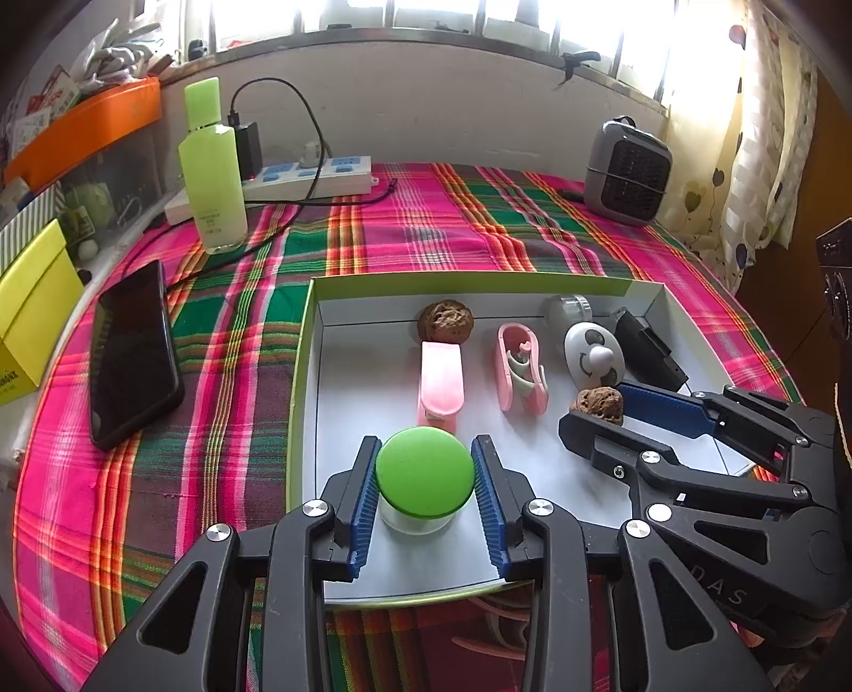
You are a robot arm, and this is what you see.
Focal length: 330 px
I need the green bottle at the green lid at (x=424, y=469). Do I move it left or right in the picture? -> Right.
Which is it for the green bottle to reach the green lid: farther from the camera, or closer to it? -> Closer.
If you start at the green lid and move toward the green bottle in the picture, do you go down or up? -> Up.
Does the green lid have a width above 2 in? -> No.
